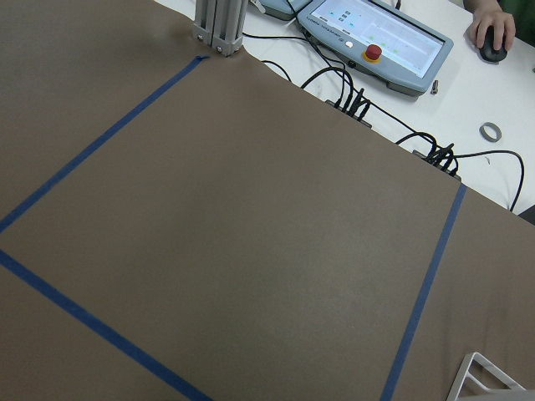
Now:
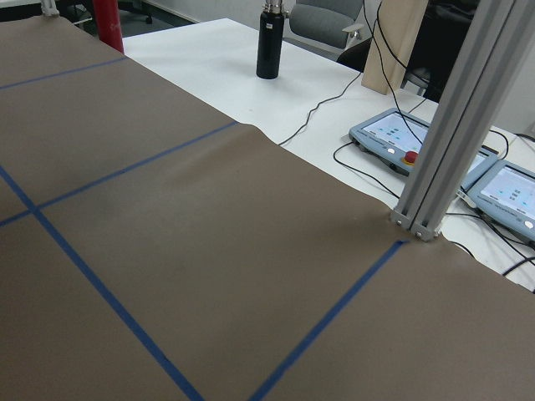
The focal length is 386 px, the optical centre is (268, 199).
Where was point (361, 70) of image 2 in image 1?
out of view
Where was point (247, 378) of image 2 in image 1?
[11, 195]
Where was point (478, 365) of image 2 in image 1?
[254, 163]
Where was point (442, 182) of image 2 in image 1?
out of view
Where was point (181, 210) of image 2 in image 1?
out of view
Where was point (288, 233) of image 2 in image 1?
[73, 52]
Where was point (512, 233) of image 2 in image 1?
[334, 54]
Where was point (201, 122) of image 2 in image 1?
out of view
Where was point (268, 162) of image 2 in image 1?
out of view
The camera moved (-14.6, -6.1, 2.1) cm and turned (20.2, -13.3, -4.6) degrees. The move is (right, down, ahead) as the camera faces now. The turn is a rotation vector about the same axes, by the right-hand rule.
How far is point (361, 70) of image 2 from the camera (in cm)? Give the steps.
Match in image 1: out of view, so can't triangulate
Depth by eye ≈ 139.0 cm
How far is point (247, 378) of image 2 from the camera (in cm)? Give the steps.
Match in image 1: (11, 195)
Lens distortion: small
Corrected for the turn = (11, 195) rotated by (-20.2, 13.3, 4.6) degrees = (112, 313)
Disparity in x = 112 - 247 = -135 px
Pixels from centre = 112 - 268 = -156 px
Depth = (focal length · move right - pixels from centre · move ahead) / disparity = (386 · (-14.6) - (-156) · 2.1) / (-135) = (-5635.6 - (-327.6)) / (-135) = -5308 / (-135) = 39.3 cm
